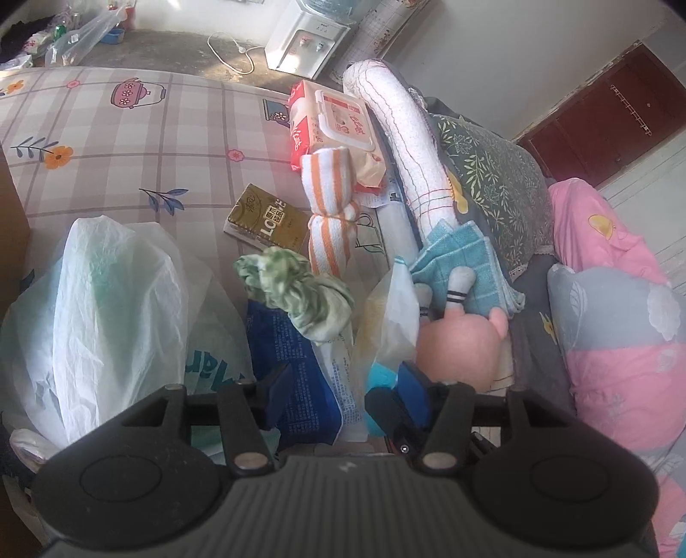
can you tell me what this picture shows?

a black two-fingered gripper hovers over a cluttered patterned cloth with plastic bags, knotted cloths, a pack of wipes and a round pink plush-looking thing, with pillows and bedding off to the right.

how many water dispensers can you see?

there is one water dispenser.

What distance is point (481, 253) from the camera at? Round it.

11 inches

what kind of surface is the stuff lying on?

it's lying on a checked fabric printed with flowers and leaves.

How far away from the viewer does the green leaf pillow @ (492, 184) sit? Round it.

17 inches

